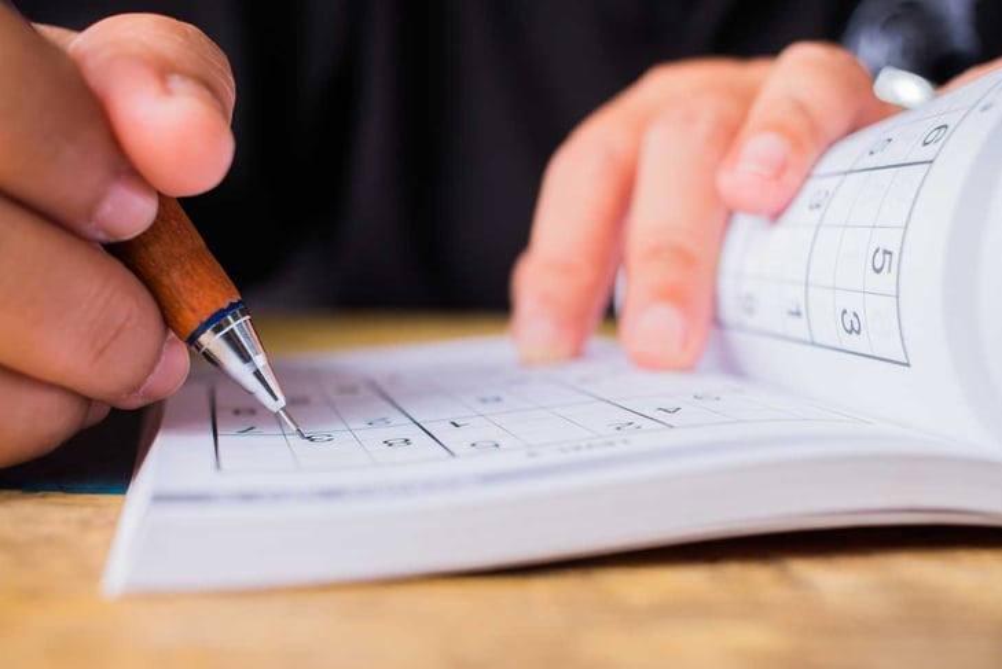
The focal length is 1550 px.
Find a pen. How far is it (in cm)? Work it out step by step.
Position in the image: (202, 304)
Opposite edges: (150, 227), (301, 436)
Size in the image = √((301 − 150)² + (436 − 227)²) = 258 px
Actual size ≈ 4.1 cm
Distance = focal length × actual size / size in the image = 1550 × 4.1 / 258 = 24.6 cm
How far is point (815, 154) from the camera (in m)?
0.298
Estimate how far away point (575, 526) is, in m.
0.215
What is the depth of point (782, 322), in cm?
28.8
